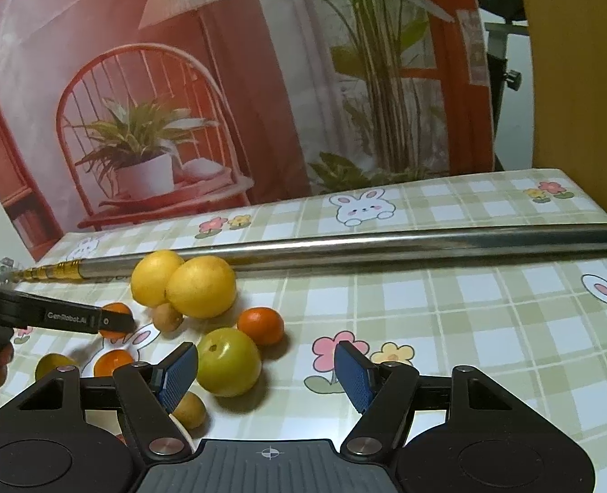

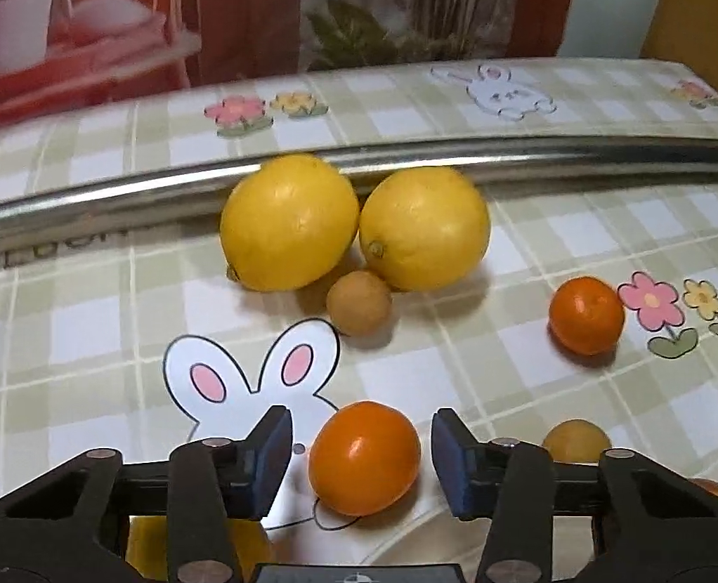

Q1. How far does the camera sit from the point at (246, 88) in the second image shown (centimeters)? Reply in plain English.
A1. Looks like 35.8 centimetres.

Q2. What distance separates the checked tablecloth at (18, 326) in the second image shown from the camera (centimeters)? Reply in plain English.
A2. I'd say 21.0 centimetres.

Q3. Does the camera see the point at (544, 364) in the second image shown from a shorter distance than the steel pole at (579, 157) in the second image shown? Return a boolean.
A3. true

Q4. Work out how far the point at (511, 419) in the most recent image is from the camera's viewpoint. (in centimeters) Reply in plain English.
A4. Around 20.4 centimetres.

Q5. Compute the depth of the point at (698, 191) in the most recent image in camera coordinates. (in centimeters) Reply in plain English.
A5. I'd estimate 32.1 centimetres.

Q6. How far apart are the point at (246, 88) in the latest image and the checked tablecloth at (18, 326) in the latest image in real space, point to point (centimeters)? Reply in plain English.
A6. approx 23.4 centimetres

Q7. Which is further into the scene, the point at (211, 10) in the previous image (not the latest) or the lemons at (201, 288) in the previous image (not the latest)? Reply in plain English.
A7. Probably the point at (211, 10) in the previous image (not the latest).

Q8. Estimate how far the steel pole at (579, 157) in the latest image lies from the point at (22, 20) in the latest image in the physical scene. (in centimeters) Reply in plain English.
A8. They're about 50.7 centimetres apart.

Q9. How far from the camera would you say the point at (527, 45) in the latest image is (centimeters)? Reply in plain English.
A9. The camera is 64.1 centimetres from the point at (527, 45) in the latest image.

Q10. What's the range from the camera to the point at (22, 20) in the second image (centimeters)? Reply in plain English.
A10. Around 38.7 centimetres.

